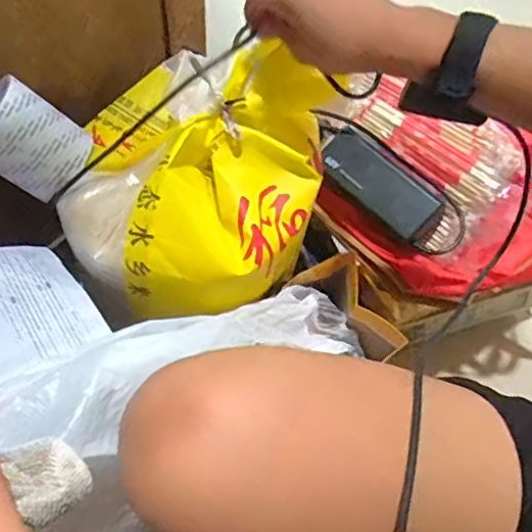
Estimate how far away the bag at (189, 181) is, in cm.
57.4
